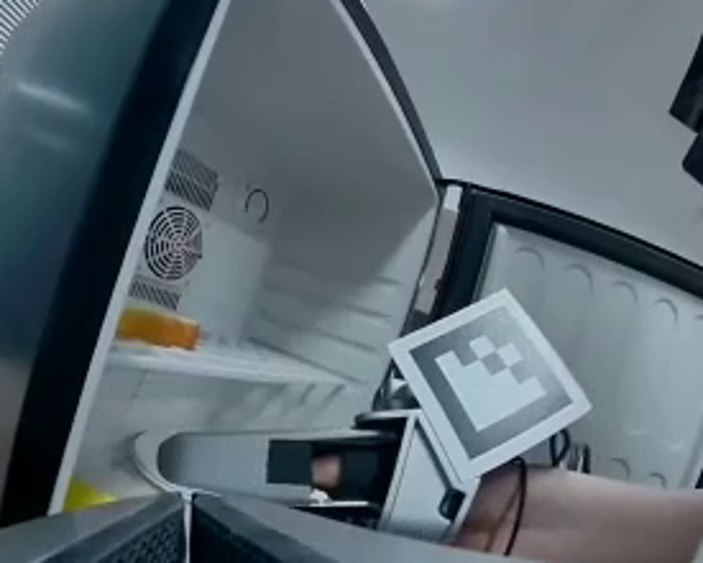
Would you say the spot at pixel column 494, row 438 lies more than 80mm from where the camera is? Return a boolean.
true

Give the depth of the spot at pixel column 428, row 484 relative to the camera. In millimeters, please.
154mm or so.

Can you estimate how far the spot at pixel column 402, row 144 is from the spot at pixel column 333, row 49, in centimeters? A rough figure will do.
approx 13cm

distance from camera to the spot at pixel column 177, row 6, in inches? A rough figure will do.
About 5in.

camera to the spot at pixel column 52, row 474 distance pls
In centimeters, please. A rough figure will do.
10cm from the camera.

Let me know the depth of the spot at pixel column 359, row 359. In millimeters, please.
Somewhere near 450mm.

